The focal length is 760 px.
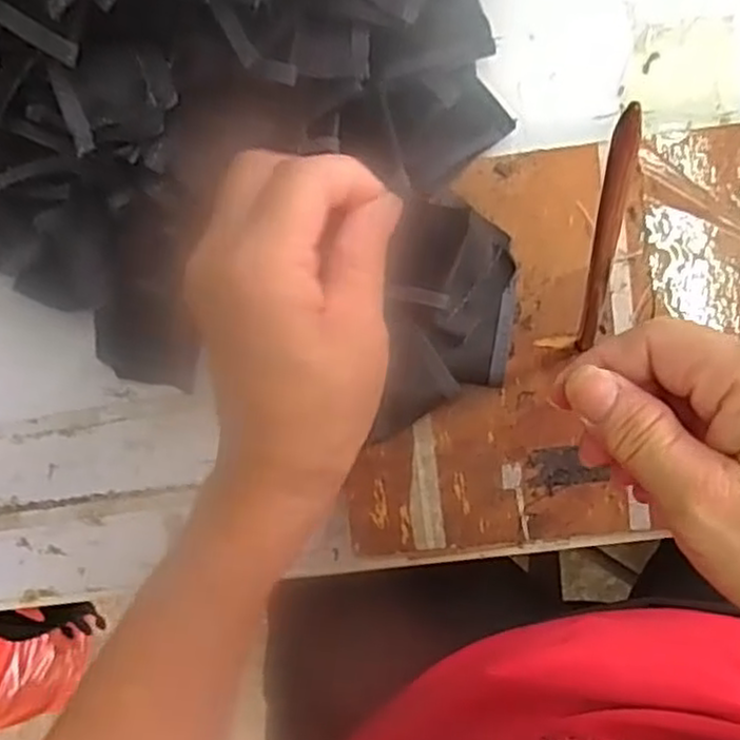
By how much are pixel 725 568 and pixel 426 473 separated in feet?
0.591

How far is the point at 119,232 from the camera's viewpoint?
1.228 ft

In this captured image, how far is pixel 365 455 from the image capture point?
1.193 feet

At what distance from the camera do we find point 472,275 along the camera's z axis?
34.9cm

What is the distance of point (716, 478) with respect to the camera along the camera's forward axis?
190 mm

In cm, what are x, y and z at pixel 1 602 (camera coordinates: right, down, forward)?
(-18.7, 12.5, 41.1)

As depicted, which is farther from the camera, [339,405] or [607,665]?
[607,665]

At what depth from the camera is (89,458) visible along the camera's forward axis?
0.410m

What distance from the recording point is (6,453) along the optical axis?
1.373ft

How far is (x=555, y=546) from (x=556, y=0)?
25.4cm

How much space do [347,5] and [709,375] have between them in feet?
0.714

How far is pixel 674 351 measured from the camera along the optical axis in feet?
0.682

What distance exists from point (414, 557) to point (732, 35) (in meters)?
0.282

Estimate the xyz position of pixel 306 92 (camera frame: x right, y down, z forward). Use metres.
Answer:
(-0.023, -0.116, 0.366)

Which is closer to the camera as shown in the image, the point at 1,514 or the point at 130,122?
the point at 130,122

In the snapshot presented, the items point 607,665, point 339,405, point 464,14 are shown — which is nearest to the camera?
point 339,405

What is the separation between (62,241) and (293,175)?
0.573 ft

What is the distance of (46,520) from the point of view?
1.349ft

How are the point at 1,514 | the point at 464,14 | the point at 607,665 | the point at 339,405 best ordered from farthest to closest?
the point at 1,514, the point at 464,14, the point at 607,665, the point at 339,405

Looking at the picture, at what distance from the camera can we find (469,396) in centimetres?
35.4

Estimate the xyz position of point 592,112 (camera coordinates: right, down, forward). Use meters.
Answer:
(0.107, -0.115, 0.364)

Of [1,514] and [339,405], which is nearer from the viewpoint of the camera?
[339,405]

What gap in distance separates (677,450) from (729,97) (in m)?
0.226
